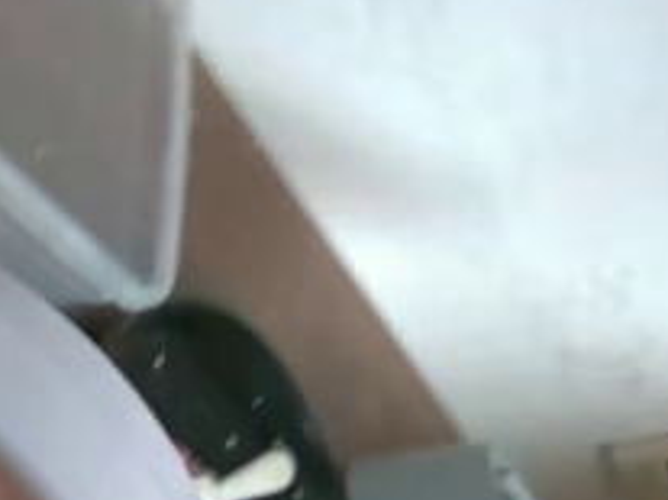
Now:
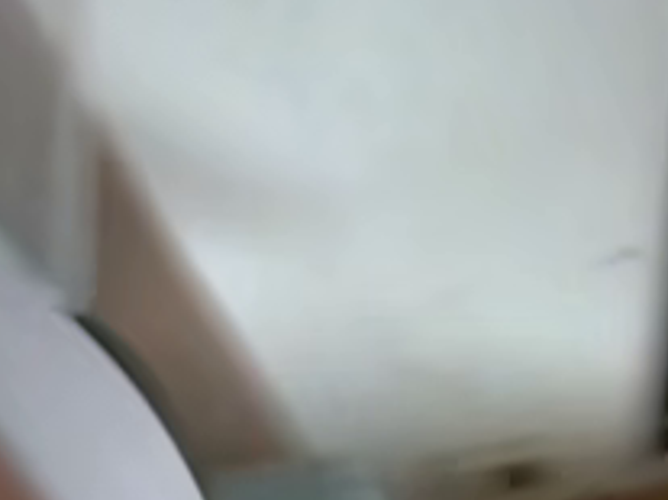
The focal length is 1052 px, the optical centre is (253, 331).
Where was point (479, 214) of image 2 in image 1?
[634, 198]
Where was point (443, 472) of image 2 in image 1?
[612, 462]
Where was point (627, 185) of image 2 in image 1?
out of view
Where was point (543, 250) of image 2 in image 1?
out of view
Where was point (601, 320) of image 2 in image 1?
out of view
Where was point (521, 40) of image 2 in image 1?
out of view
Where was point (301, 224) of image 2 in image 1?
[450, 212]
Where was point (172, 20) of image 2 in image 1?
[311, 18]
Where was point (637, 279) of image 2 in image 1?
out of view
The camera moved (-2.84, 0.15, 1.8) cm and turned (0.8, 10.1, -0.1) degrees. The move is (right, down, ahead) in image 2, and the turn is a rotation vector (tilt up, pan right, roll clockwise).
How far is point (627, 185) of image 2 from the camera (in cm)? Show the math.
In image 1: out of view, so can't triangulate
Estimated depth ~ 76.9 cm
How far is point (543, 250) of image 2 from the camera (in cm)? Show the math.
In image 1: out of view, so can't triangulate
Estimated depth ~ 84.1 cm
